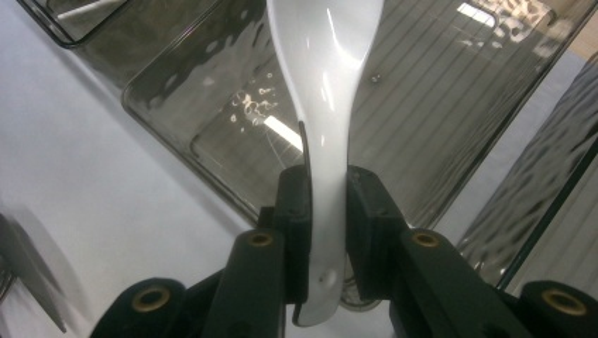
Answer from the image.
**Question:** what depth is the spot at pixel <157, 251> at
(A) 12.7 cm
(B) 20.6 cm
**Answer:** B

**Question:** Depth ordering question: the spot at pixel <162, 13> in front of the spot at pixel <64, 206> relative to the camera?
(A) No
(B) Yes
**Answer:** B

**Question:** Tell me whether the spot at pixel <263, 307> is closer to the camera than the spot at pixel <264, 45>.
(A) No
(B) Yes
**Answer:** B

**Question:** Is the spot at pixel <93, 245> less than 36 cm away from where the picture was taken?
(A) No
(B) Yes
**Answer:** B

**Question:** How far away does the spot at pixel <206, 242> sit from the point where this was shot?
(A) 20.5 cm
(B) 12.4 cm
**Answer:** A

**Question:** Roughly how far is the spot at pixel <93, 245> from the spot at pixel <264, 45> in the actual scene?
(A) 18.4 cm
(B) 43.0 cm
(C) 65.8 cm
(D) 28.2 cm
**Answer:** A

